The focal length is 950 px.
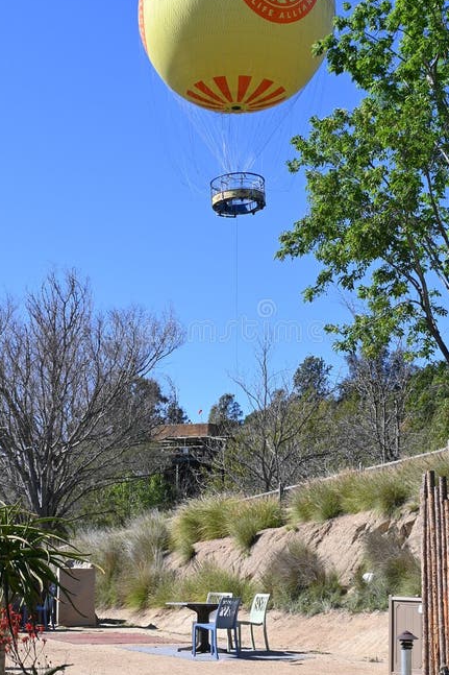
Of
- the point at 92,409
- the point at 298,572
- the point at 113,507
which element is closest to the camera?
the point at 298,572

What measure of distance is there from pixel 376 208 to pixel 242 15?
5336mm

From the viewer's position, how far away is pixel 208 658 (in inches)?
584

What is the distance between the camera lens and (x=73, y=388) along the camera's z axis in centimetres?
2836

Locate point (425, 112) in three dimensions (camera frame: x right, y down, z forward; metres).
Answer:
(4.26, -4.76, 19.99)

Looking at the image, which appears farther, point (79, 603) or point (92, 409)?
point (92, 409)

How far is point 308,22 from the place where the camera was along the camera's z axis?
19.7 metres

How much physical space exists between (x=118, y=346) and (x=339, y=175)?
10156 mm

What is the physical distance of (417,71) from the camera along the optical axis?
20180mm

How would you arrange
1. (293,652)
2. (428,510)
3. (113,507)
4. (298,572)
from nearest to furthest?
(428,510), (293,652), (298,572), (113,507)

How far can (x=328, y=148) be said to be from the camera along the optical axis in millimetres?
22145

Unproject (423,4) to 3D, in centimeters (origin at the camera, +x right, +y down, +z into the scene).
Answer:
(423, -707, 2006)

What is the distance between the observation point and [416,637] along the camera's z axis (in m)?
11.1

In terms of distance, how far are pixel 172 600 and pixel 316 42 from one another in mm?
12724

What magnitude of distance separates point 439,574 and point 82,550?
1776 cm

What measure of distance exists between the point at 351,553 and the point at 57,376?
12.0 meters

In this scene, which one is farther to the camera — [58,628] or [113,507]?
[113,507]

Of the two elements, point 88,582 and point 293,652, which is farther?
point 88,582

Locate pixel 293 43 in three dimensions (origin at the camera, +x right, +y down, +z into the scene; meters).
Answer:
(1.42, -6.08, 19.50)

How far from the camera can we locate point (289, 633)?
17.6m

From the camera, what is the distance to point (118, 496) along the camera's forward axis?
143 feet

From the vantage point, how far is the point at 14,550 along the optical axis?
22.6 ft

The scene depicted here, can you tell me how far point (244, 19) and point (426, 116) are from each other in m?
4.48
